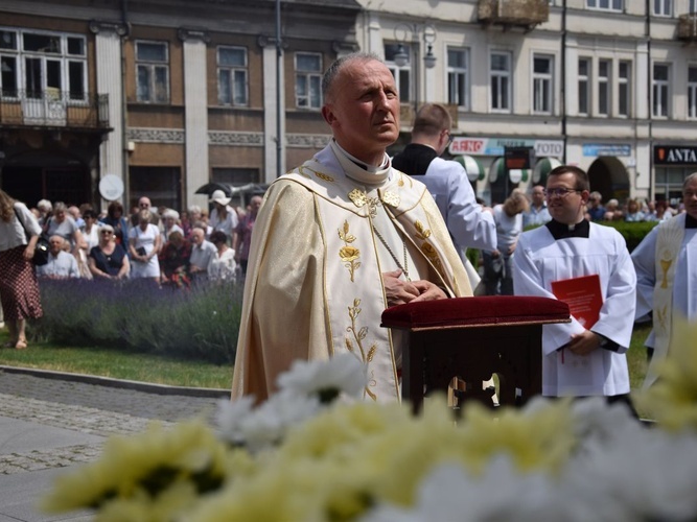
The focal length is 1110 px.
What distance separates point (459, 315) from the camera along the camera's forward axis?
12.2 feet

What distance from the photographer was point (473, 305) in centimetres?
376

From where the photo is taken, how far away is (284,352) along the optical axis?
407cm

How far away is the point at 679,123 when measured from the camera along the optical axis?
42171 millimetres

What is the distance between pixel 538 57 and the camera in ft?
129

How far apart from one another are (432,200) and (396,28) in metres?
32.2

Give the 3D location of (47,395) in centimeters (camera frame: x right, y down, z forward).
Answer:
(-284, 127, 1054)

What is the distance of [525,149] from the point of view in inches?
970

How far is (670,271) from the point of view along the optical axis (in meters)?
7.19

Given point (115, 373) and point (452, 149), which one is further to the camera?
point (452, 149)

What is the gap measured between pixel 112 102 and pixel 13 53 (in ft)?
10.1

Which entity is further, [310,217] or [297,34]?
[297,34]

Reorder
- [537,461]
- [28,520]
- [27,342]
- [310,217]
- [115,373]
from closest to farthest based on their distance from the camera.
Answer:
[537,461] < [310,217] < [28,520] < [115,373] < [27,342]

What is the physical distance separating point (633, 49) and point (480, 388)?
39323mm

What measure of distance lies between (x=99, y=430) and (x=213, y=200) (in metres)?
11.7

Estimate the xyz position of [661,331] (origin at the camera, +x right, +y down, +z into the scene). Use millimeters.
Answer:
(1989, 448, 7049)

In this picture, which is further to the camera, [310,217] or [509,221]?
[509,221]

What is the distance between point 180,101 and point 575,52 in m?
14.9

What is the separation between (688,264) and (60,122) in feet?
85.4

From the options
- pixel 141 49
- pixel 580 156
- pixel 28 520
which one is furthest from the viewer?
pixel 580 156

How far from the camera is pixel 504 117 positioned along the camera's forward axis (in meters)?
38.3

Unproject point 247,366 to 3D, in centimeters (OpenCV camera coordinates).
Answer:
(-38, 39, 413)

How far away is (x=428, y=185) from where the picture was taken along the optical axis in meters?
6.53
